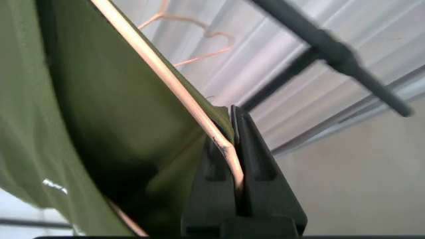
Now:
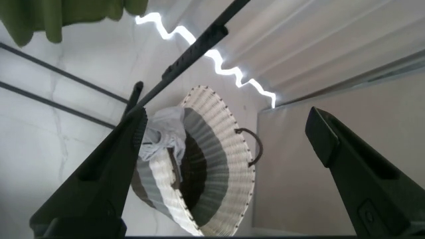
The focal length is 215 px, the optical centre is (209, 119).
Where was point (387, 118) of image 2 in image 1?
[363, 160]
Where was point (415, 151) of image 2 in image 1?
[396, 189]
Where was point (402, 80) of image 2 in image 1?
[364, 123]
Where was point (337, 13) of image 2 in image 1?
[293, 79]
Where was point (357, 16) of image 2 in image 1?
[311, 78]
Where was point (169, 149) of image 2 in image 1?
out of view
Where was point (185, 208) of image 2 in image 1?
out of view
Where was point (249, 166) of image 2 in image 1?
out of view
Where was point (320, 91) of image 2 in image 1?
[298, 137]
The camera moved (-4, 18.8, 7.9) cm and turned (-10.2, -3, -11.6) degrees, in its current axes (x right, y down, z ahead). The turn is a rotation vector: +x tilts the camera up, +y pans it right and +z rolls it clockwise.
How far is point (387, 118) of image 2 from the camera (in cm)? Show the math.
Same point in image 1: (363, 160)
Lens distortion: too large to triangulate
Depth by eye: about 101.6 cm
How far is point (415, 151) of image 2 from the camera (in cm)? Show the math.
Same point in image 1: (396, 189)
Lens distortion: too large to triangulate
Depth by eye: about 90.0 cm
